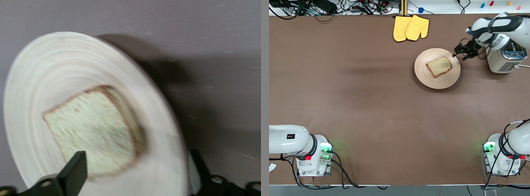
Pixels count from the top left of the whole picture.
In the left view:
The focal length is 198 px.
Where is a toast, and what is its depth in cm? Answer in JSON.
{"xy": [96, 137], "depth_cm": 26.1}
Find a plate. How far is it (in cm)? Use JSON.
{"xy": [155, 109], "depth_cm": 20.6}
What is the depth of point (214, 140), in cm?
21.1
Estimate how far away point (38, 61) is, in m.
0.268
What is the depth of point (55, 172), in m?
0.318
